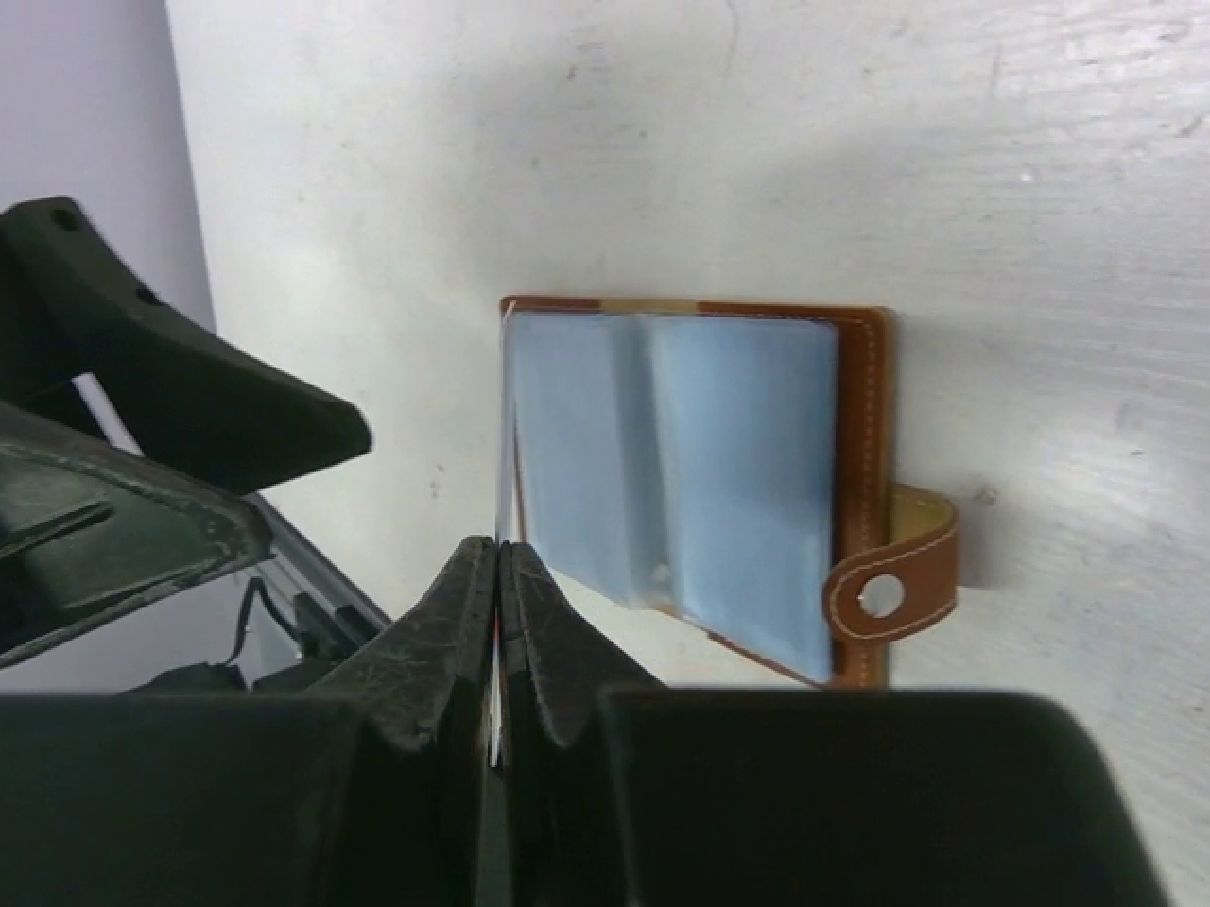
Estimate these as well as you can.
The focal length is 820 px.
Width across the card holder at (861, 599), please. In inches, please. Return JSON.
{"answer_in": 4}
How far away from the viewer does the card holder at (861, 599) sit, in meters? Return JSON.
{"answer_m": 0.19}
